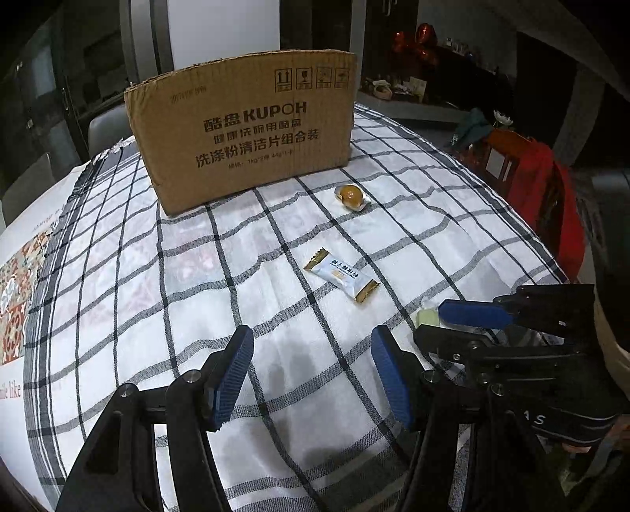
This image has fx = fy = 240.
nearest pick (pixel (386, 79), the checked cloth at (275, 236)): the checked cloth at (275, 236)
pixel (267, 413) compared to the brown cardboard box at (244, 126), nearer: pixel (267, 413)
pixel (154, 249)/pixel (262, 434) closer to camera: pixel (262, 434)
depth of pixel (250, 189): 26.5 cm
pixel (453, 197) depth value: 27.1 cm
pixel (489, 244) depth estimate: 22.3 cm
